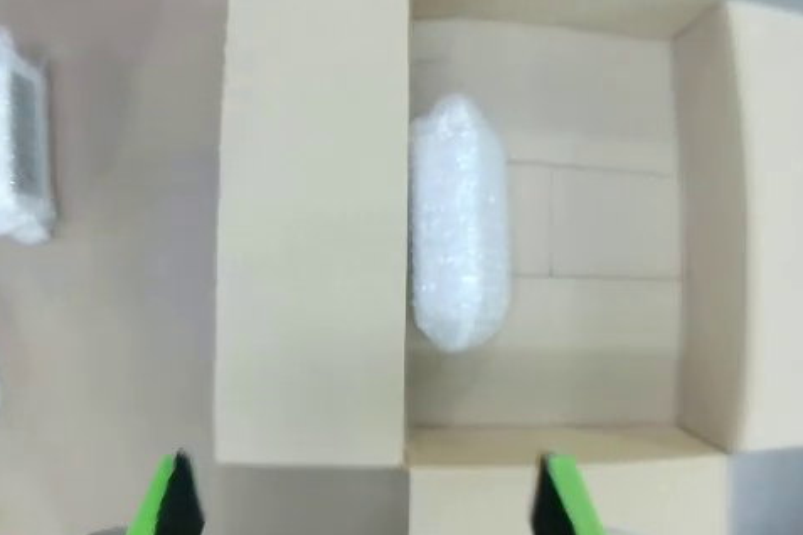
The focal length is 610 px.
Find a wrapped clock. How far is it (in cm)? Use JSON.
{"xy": [460, 227], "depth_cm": 39.9}
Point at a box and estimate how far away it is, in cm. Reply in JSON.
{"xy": [738, 212], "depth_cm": 38.1}
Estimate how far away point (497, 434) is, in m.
0.465
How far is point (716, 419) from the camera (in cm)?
40.4
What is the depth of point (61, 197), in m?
0.511
